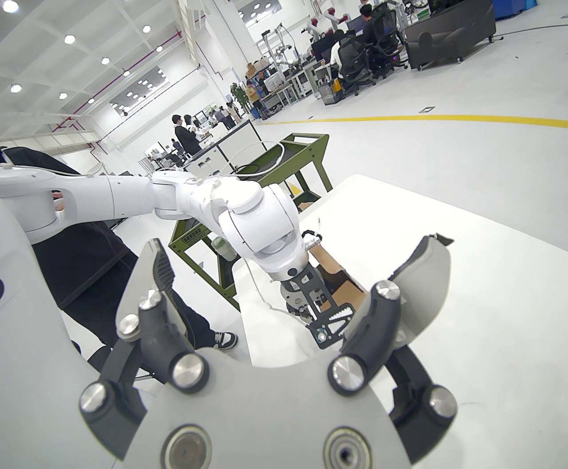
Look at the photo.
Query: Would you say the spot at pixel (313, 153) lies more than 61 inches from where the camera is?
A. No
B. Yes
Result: A
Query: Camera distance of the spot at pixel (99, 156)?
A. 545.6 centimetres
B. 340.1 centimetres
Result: A
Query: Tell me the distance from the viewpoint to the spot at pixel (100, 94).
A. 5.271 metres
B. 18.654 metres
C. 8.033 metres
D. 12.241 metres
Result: A
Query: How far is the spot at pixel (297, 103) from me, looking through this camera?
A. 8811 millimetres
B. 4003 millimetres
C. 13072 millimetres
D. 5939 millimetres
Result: D
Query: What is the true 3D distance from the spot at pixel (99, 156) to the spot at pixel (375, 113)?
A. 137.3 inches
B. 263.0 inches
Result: B
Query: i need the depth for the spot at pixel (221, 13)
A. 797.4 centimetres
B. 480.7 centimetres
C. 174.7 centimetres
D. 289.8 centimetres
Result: B
